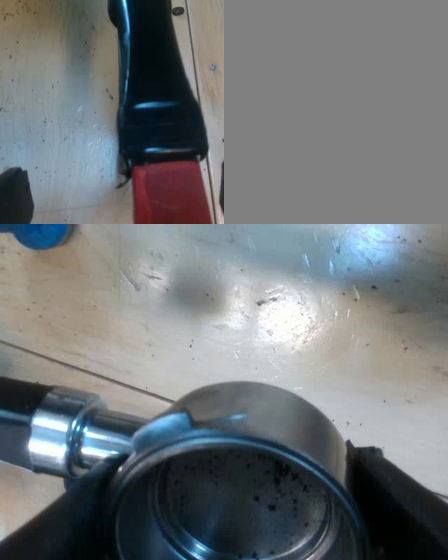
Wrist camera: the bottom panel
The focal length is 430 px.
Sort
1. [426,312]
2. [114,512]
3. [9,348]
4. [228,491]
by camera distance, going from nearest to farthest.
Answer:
[114,512]
[228,491]
[426,312]
[9,348]

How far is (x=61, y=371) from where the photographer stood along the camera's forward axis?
1.049ft

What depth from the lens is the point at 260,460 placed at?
0.112m

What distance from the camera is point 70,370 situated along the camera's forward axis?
12.42 inches

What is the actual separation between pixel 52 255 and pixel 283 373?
17.3cm

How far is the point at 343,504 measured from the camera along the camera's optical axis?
9.3 cm

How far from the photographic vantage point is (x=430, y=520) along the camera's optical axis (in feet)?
0.252

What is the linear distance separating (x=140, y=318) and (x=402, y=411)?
0.167 m

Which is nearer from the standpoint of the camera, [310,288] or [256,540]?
[256,540]

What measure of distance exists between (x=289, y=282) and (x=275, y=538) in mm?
151

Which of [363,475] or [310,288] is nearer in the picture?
[363,475]

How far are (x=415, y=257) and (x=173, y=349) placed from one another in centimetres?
14.6

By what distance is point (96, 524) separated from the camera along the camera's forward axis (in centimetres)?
9.2

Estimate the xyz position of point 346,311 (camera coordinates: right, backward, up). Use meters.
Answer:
(0.060, -0.223, 0.046)

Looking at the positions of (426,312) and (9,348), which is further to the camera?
(9,348)

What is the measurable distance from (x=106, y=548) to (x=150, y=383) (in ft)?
0.650

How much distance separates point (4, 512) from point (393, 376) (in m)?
0.382

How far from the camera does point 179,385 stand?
0.281 metres

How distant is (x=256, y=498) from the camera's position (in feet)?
0.381

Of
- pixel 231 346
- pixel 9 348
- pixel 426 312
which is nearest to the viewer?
pixel 426 312

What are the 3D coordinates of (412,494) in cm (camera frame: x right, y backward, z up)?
(3.6, -8.6, -1.9)

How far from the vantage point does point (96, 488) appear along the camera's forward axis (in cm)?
9.2

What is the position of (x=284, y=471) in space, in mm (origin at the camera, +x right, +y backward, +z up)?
(14, -111, -19)
